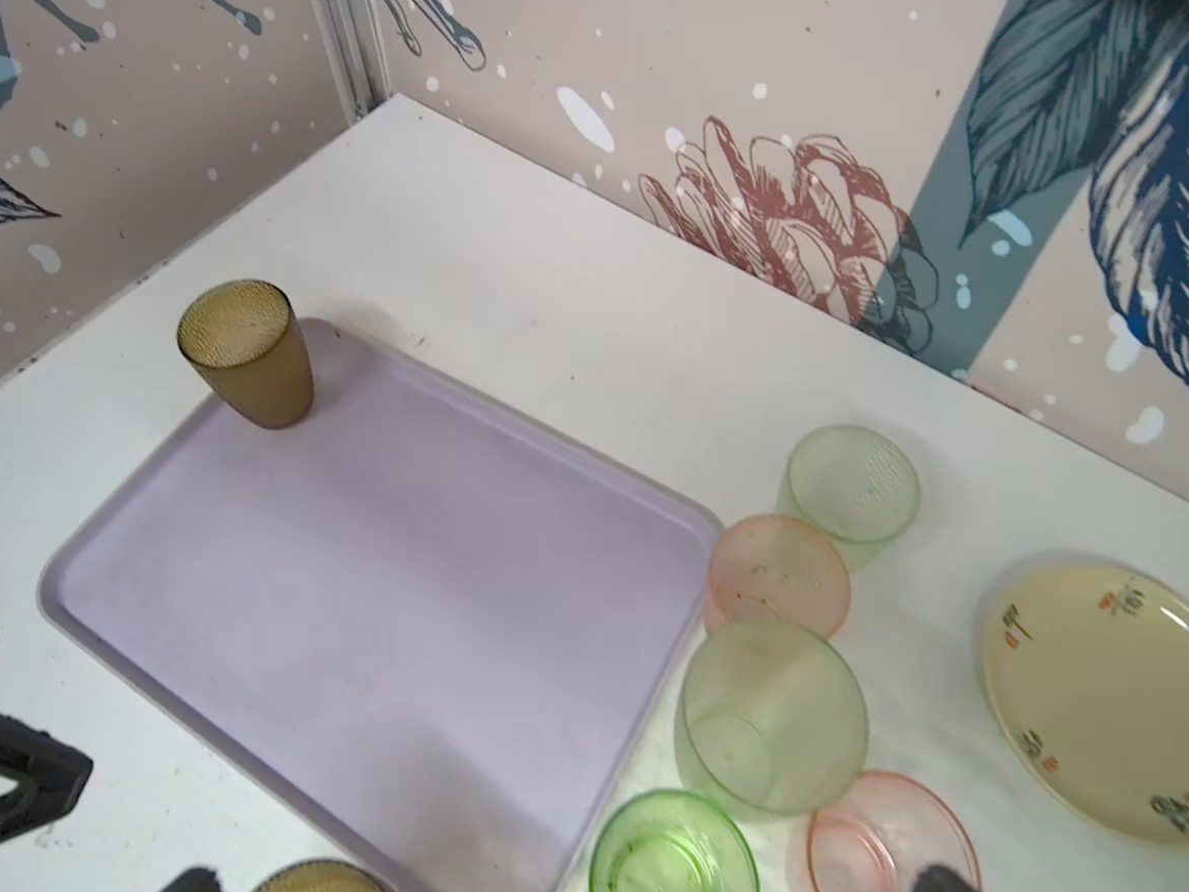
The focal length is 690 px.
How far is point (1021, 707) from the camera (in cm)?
40.2
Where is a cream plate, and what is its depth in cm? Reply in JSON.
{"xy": [1127, 703], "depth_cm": 40.3}
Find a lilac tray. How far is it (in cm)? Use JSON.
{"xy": [396, 591], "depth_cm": 44.5}
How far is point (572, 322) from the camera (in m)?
0.55
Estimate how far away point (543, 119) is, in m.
0.63
